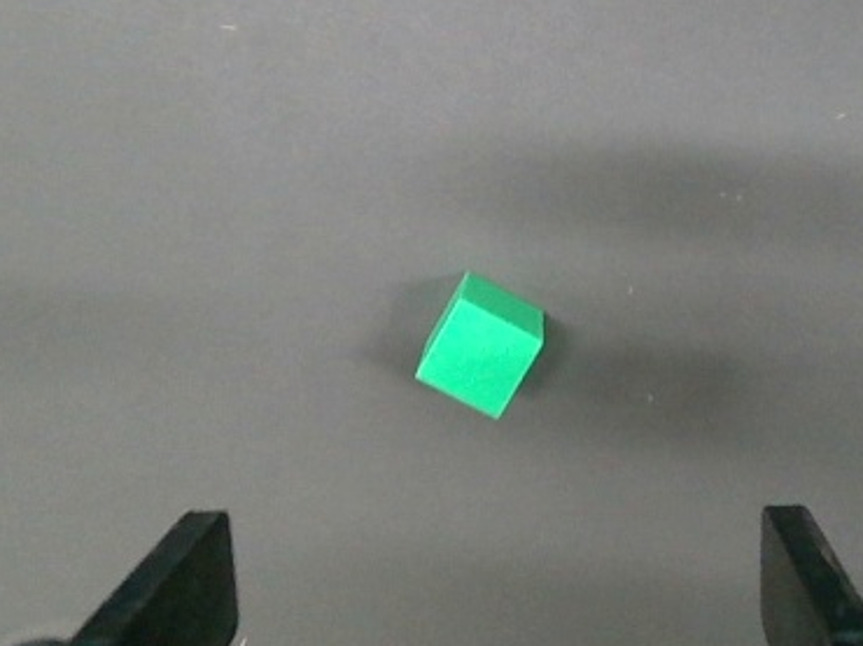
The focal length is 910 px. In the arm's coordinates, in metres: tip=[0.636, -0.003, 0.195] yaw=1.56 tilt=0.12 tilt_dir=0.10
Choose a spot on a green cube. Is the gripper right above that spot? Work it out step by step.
Green cube: at (479, 348)
Where the gripper would land: (524, 282)
Offset right in the picture ≈ -0.016 m
Offset up in the picture ≈ -0.015 m
Picture right, in the arm's axes = (cos(yaw), sin(yaw)) = (cos(1.56), sin(1.56)) = (0.011, 1.000)
Picture up, in the arm's axes = (-sin(yaw), cos(yaw)) = (-1.000, 0.011)
Move = offset right * picture right + offset up * picture up = -0.016 * (0.011, 1.000) + (-0.015) * (-1.000, 0.011) = (0.015, -0.016) m
Target = tip + move = (0.636, -0.003) + (0.015, -0.016) = (0.651, -0.019) m
Distance to move = sqrt(0.015^2 + (-0.016)^2) = 0.022 m
Lined up (within 0.02 m)? 0.022 >= 0.02, so no
